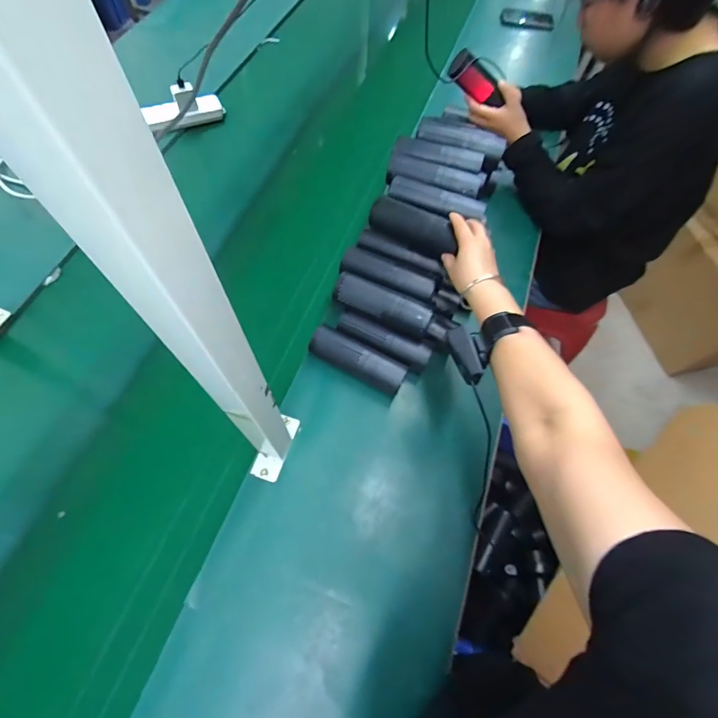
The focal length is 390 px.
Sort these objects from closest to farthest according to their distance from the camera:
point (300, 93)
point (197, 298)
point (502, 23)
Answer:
point (197, 298) → point (300, 93) → point (502, 23)

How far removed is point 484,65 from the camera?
2.606 feet

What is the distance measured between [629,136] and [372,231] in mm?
545

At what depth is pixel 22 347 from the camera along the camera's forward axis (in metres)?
0.698

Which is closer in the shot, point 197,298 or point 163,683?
point 197,298

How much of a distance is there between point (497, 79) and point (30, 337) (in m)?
1.030

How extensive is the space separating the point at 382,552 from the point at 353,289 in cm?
39.7

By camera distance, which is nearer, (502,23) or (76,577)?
(76,577)

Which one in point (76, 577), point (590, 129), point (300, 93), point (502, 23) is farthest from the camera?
point (502, 23)

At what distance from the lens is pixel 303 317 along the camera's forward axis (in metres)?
0.722

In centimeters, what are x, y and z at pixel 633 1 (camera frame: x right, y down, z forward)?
(43.2, -56.3, 61.1)

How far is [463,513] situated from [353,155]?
2.642 feet

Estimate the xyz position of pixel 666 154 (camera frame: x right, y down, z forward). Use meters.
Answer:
(0.592, -0.394, 0.747)

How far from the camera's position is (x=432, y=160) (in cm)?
68.7

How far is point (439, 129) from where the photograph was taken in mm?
756

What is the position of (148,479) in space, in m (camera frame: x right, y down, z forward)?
(-0.318, 0.182, 0.586)

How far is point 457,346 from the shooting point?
18.53 inches

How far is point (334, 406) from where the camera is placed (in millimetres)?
638

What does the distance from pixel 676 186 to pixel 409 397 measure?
696mm

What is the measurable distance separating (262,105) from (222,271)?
60.4 centimetres

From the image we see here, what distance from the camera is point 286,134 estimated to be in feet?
3.086

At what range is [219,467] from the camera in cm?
59.6

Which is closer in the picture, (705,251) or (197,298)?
(197,298)
